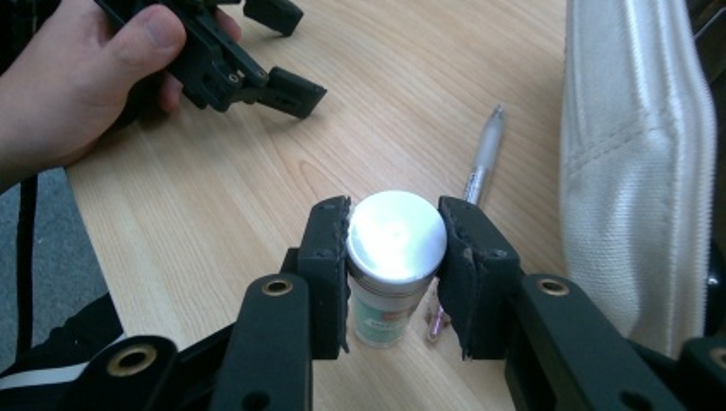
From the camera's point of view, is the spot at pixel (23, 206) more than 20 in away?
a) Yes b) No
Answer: b
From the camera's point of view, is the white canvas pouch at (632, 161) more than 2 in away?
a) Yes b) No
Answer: a
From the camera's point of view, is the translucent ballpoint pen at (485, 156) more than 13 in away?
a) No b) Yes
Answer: a
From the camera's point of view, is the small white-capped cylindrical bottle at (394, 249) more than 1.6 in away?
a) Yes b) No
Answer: a
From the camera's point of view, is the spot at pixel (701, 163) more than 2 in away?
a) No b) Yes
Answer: b
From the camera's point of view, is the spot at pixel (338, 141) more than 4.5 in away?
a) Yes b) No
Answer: a
